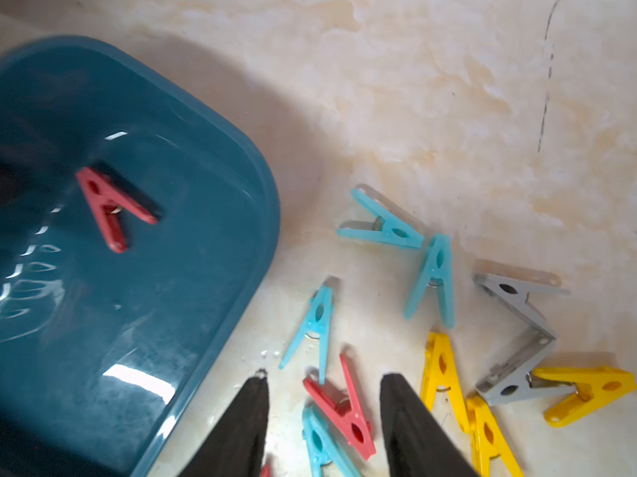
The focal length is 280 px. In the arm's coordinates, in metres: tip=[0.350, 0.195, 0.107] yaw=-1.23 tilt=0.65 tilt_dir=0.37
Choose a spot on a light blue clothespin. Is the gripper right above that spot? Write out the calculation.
Light blue clothespin: pixel (435, 273)
Where the gripper would land: (329, 350)
Error right in the picture ≈ 0.069 m
Error up in the picture ≈ 0.045 m
Picture right, in the arm's axes = (cos(yaw), sin(yaw)) = (cos(-1.23), sin(-1.23)) = (0.334, -0.942)
Picture up, in the arm's axes = (-sin(yaw), cos(yaw)) = (0.942, 0.334)
Move = error right × picture right + error up × picture up = 0.069 × (0.334, -0.942) + 0.045 × (0.942, 0.334) = (0.065, -0.050) m
New position = tip + move = (0.350, 0.195) + (0.065, -0.050) = (0.415, 0.145) m
Distance to move = √(0.065² + (-0.050)²) = 0.082 m
Lined up (within 0.02 m)? 0.082 ≥ 0.02, so no
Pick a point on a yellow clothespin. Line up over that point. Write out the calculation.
Yellow clothespin: pixel (604, 384)
Where the gripper would land: (329, 350)
Error right in the picture ≈ 0.166 m
Error up in the picture ≈ -0.016 m
Picture right, in the arm's axes = (cos(yaw), sin(yaw)) = (cos(-1.23), sin(-1.23)) = (0.334, -0.942)
Picture up, in the arm's axes = (-sin(yaw), cos(yaw)) = (0.942, 0.334)
Move = error right × picture right + error up × picture up = 0.166 × (0.334, -0.942) + (-0.016) × (0.942, 0.334) = (0.040, -0.162) m
New position = tip + move = (0.350, 0.195) + (0.040, -0.162) = (0.390, 0.033) m
Distance to move = √(0.040² + (-0.162)²) = 0.167 m
Lined up to begin with (within 0.02 m)? 0.167 ≥ 0.02, so no
